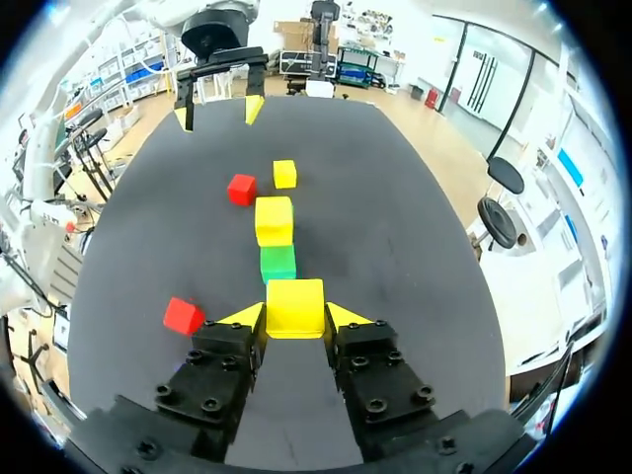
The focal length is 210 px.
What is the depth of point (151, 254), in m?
0.228
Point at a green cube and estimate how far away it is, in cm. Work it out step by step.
Location: (277, 259)
Endpoints: (260, 265), (294, 263)
Size in the image = √((294 - 260)² + (265 - 263)²) = 34 px
Actual size ≈ 3.0 cm
Depth = focal length × actual size / size in the image = 210 × 3.0 / 34 = 18.5 cm
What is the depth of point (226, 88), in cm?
230.9
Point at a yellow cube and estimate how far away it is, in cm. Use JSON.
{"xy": [294, 303], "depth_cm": 10.0}
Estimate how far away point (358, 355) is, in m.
0.065
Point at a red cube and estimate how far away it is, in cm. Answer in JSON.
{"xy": [242, 188], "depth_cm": 26.9}
